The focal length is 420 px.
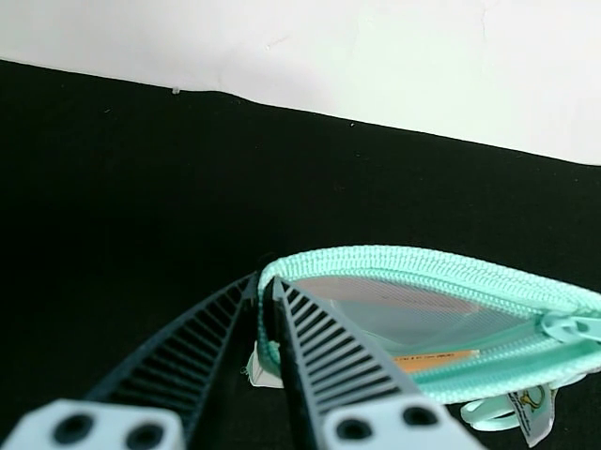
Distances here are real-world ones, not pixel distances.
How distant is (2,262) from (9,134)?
76 mm

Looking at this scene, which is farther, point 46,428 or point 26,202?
point 26,202

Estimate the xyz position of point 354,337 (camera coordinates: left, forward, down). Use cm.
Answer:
(-1.3, 10.3, 2.7)

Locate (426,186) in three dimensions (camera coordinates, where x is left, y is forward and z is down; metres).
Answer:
(-0.086, 0.291, -0.026)

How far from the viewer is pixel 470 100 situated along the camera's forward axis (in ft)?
0.992

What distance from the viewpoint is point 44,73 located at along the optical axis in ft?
0.860

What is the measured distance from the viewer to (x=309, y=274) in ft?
0.514

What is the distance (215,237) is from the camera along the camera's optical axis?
0.855ft

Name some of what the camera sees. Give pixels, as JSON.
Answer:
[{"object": "zipper", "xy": [423, 266]}]

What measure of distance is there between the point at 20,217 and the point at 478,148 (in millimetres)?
298

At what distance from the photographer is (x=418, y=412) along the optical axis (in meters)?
0.077

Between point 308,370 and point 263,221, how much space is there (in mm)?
179

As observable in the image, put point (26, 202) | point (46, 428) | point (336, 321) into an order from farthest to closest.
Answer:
point (26, 202) > point (336, 321) > point (46, 428)

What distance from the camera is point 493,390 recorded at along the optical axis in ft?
0.476

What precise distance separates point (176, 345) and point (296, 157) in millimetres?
193

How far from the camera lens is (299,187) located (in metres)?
0.275

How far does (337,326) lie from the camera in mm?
107

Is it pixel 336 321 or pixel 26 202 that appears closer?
pixel 336 321
